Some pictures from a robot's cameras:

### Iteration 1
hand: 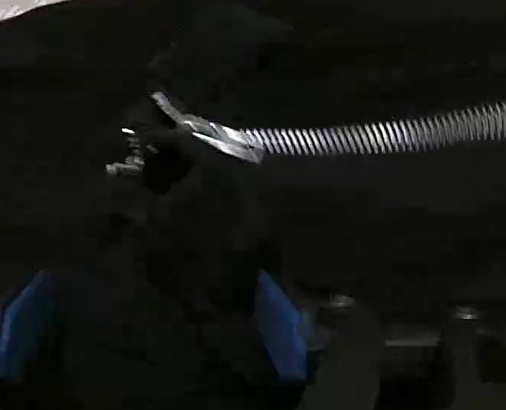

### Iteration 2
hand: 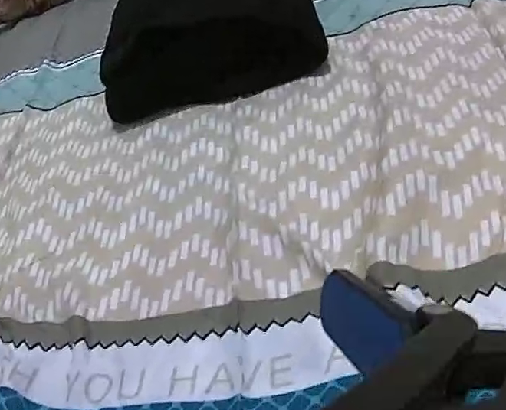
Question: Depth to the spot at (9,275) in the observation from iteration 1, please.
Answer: 0.171 m

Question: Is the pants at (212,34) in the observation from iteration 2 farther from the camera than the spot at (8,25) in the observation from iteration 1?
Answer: Yes

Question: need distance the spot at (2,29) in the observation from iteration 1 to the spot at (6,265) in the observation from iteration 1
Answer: 0.151 m

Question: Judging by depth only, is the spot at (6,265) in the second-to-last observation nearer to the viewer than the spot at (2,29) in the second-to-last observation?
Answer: Yes

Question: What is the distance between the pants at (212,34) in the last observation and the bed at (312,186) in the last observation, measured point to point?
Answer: 0.163 m

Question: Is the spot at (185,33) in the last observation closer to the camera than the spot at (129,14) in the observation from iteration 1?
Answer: No

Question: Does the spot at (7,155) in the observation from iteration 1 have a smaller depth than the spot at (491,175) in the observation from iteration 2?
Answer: Yes

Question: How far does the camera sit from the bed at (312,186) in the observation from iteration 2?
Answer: 0.365 m

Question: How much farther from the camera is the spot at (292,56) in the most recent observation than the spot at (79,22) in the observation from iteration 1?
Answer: 0.192 m

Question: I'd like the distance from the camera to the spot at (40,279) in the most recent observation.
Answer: 0.368 m

